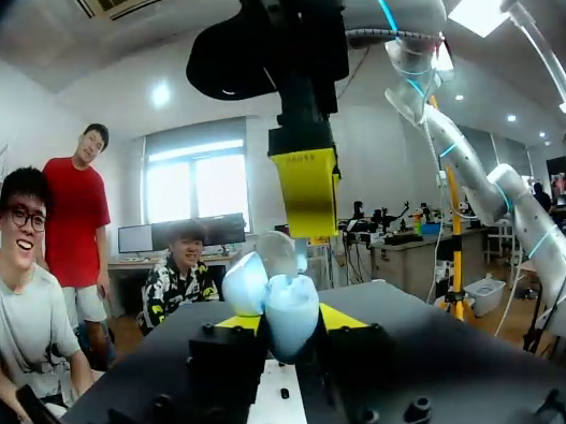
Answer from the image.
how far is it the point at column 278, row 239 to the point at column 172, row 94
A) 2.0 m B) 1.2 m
A
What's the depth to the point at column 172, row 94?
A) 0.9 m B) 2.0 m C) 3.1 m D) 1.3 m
B
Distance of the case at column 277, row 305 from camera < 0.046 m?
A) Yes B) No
B
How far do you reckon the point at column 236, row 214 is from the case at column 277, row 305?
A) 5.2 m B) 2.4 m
B
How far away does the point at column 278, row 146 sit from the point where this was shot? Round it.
0.1 m.
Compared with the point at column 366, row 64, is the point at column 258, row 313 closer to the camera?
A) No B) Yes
B
